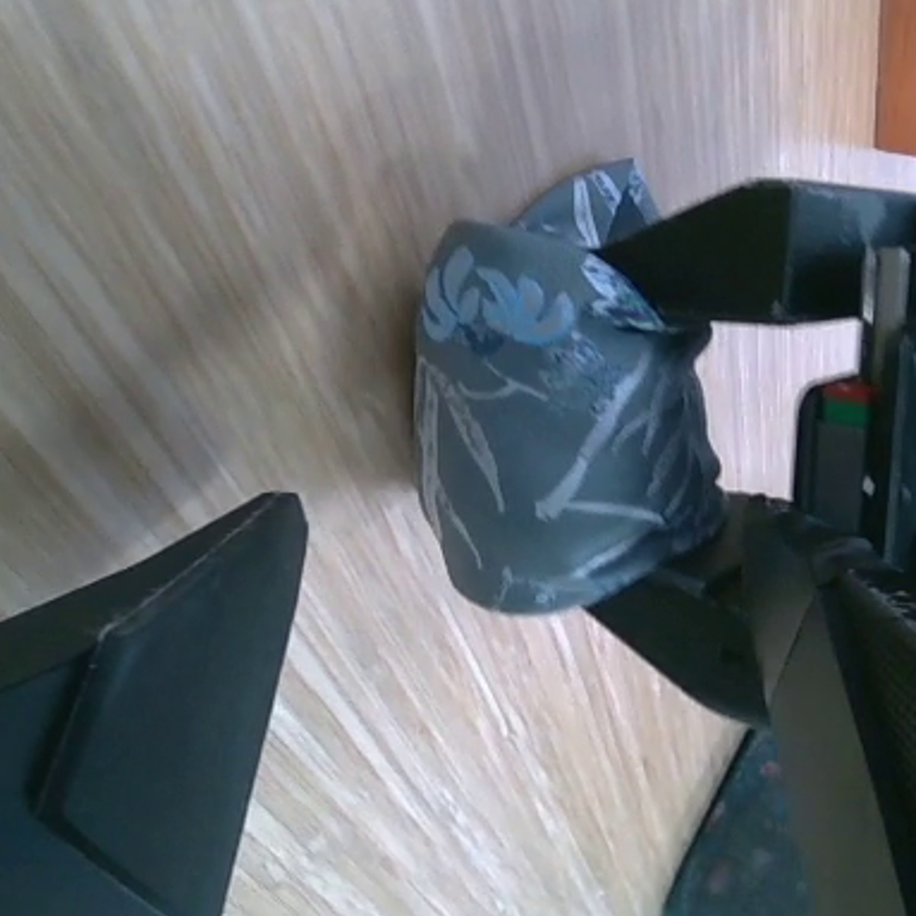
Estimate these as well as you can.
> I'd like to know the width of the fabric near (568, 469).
5.6 cm
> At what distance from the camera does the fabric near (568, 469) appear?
15.6 cm
